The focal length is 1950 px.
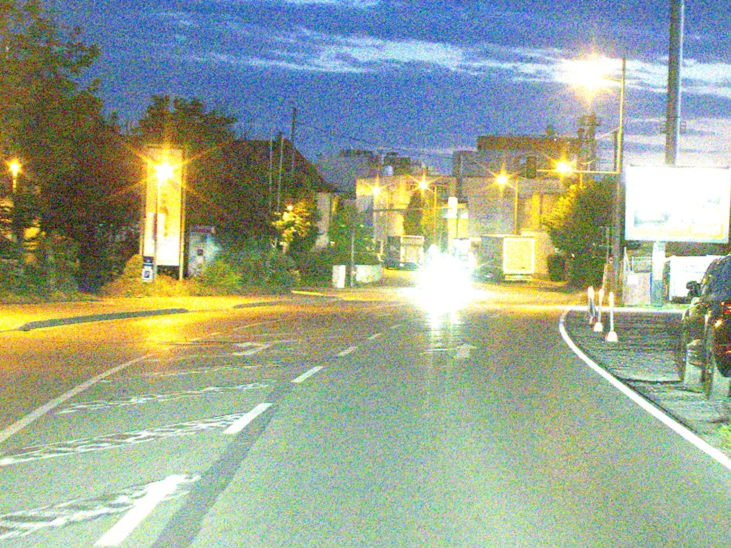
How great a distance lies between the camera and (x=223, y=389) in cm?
2081

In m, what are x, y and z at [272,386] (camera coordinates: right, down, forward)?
(-1.00, 1.21, 21.10)

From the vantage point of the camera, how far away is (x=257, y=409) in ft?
60.6

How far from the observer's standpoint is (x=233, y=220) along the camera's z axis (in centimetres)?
7956

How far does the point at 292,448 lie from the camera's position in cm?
1470

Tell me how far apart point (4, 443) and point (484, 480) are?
4012 mm

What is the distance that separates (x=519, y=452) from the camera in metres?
14.7

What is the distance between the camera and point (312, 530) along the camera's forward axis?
10.5m

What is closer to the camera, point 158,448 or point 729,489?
point 729,489

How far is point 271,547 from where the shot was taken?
9.93 m

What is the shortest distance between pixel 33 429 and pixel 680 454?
5.24m

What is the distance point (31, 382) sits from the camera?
21.5 m

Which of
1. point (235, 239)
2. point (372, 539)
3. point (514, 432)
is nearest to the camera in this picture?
point (372, 539)

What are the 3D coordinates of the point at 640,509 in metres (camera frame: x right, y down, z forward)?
(1.65, 1.40, 11.69)

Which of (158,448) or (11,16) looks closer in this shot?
(158,448)

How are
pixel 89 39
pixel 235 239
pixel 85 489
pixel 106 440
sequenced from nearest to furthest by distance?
pixel 85 489 → pixel 106 440 → pixel 89 39 → pixel 235 239

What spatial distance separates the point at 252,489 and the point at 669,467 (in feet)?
11.0

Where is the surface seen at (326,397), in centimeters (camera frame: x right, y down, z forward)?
(-40, 126, 2004)

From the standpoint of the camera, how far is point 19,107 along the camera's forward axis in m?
42.5

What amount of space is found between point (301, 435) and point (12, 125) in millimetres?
28572

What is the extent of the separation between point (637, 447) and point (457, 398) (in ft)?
16.4

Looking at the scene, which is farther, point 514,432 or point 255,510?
point 514,432

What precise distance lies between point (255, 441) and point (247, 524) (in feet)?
15.7
